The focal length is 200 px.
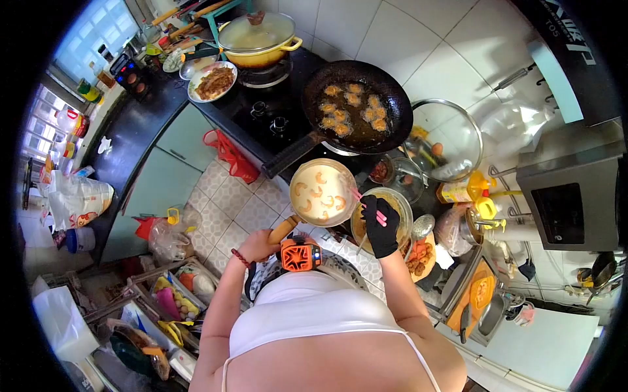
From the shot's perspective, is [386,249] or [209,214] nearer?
[386,249]

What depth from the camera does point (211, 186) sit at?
4.357 feet

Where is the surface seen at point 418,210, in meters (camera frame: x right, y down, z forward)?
(0.385, 0.030, 0.775)

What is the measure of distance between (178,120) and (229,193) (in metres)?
0.71

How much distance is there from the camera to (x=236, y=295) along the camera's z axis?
1.198 ft

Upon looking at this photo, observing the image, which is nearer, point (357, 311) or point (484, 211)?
point (357, 311)

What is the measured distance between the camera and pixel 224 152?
38.18 inches

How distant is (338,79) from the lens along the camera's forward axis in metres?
0.54

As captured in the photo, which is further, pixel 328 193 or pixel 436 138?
pixel 436 138

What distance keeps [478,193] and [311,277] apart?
65.9cm

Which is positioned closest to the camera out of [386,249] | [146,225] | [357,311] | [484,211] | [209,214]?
[357,311]

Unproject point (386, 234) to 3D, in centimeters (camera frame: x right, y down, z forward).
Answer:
(12.5, 6.4, 40.2)

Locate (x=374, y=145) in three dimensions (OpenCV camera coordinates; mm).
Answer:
(136, -164, 539)

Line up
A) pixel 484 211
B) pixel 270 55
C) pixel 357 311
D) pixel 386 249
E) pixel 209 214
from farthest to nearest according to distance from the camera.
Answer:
pixel 209 214, pixel 484 211, pixel 270 55, pixel 386 249, pixel 357 311

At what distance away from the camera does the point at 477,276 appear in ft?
2.50

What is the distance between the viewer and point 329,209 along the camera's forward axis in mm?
574

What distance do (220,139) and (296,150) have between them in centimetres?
75.7

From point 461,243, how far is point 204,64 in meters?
1.31

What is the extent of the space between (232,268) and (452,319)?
0.98 m

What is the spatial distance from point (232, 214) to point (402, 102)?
4.143ft

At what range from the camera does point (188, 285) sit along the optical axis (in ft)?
3.06

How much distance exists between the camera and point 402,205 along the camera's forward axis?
0.65 metres

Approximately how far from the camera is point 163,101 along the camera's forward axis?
0.68 metres
